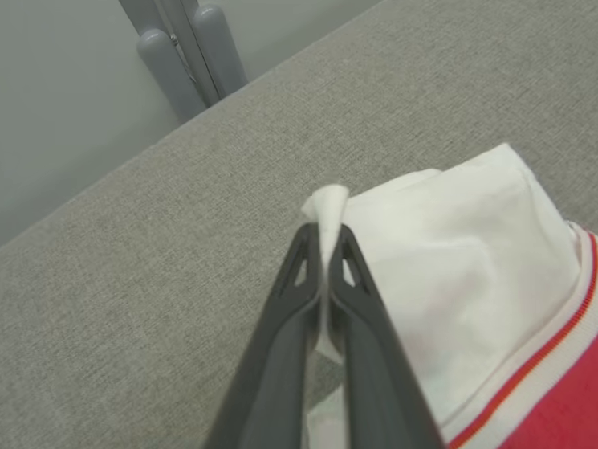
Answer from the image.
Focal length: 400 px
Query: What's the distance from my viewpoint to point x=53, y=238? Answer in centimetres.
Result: 20.9
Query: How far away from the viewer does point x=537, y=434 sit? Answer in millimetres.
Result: 130
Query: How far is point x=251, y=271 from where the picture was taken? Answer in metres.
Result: 0.178
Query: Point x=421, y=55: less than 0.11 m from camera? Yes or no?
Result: No
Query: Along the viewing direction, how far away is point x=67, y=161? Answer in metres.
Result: 0.512
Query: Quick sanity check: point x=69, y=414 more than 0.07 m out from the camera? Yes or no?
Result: Yes
